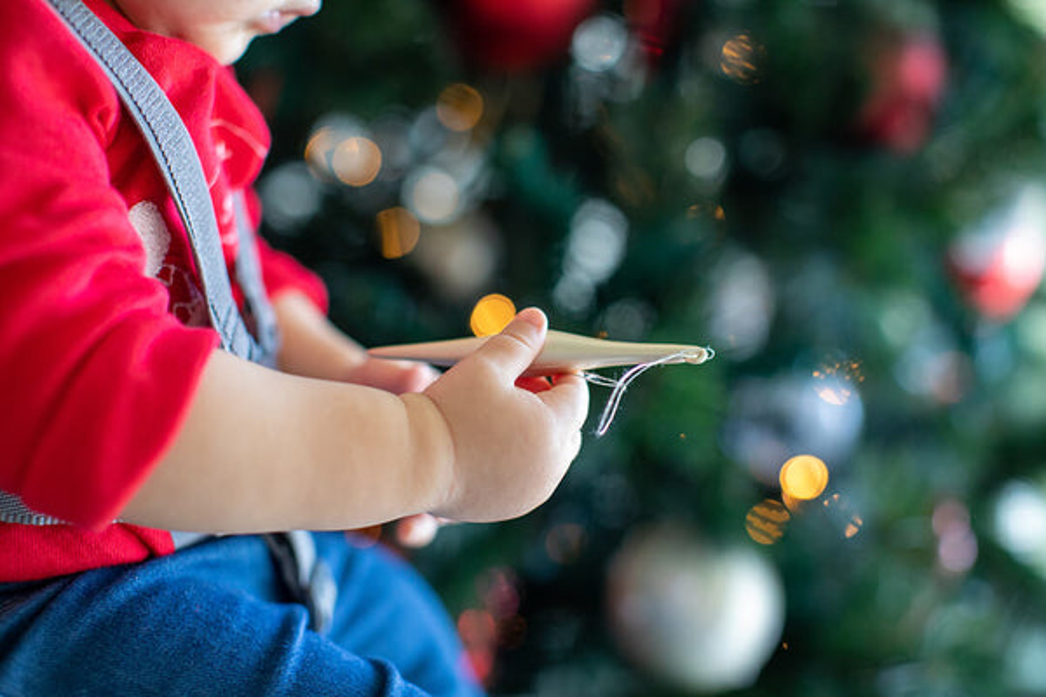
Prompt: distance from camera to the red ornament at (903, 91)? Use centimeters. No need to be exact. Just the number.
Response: 50

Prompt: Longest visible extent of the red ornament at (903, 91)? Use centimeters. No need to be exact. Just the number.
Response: 6

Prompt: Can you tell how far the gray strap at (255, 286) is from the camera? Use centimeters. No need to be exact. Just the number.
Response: 38

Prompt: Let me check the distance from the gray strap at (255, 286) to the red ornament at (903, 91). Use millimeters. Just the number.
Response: 345

